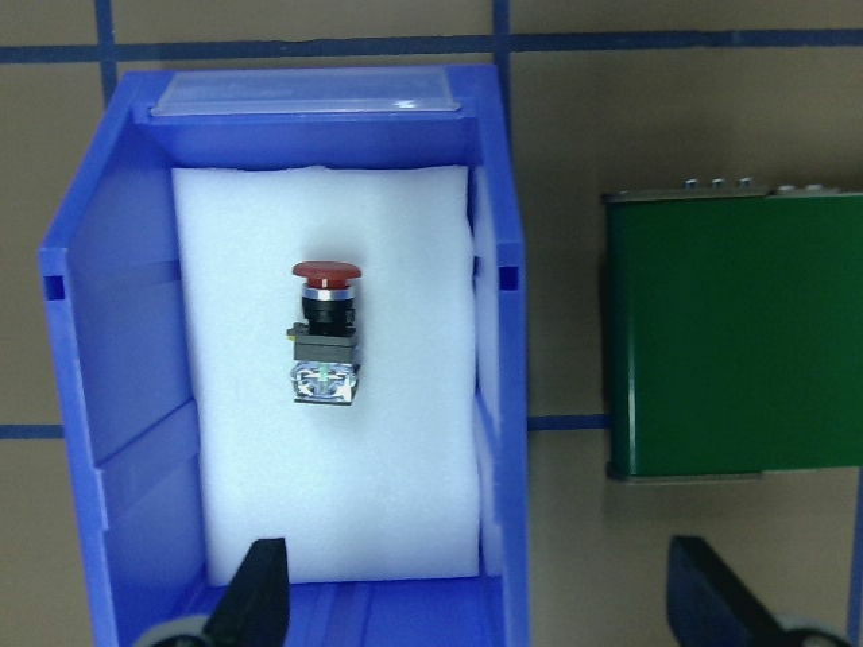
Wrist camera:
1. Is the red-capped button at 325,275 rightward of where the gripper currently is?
no
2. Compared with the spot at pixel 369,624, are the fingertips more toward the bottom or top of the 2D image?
top
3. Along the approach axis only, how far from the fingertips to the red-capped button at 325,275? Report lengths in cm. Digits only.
18.1
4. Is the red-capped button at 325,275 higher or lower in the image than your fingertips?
higher
